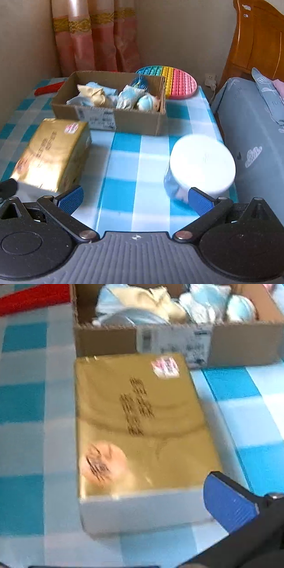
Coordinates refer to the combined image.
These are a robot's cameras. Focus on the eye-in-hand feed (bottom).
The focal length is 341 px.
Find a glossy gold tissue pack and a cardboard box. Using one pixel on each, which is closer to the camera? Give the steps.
Glossy gold tissue pack: pixel (143, 424), depth ~ 23.1 cm
Cardboard box: pixel (177, 319), depth ~ 32.3 cm
Depths: 23.1 < 32.3
Closer to the camera: glossy gold tissue pack
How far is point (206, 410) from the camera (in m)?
0.32
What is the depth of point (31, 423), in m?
0.32
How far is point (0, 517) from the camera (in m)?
0.25
